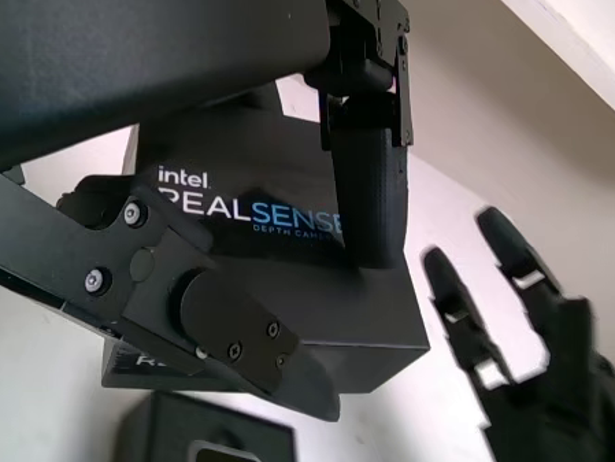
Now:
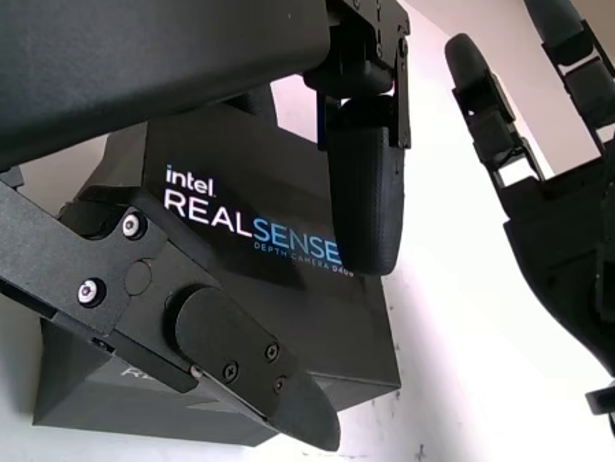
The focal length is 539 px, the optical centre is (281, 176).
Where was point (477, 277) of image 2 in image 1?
[464, 425]
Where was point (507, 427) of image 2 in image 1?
out of view
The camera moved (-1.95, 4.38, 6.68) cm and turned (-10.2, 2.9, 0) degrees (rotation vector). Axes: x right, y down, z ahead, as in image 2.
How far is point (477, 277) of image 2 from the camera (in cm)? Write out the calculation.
Same point in image 1: (464, 425)
Lens distortion: small
With the camera's turn undone = (464, 425) rotated by (10.2, -2.9, 0) degrees = (424, 314)
Parallax in x = 424 - 477 = -53 px
Pixels from centre = 424 - 281 = 143 px
Depth = (focal length · move right - pixels from centre · move ahead) / parallax = (539 · (-1.95) - 143 · 6.68) / (-53) = (-1051.05 - 955.24) / (-53) = -2006.29 / (-53) = 37.9 cm
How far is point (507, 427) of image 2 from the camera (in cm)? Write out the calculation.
Same point in image 1: out of view, so can't triangulate
Depth ≈ 31.6 cm
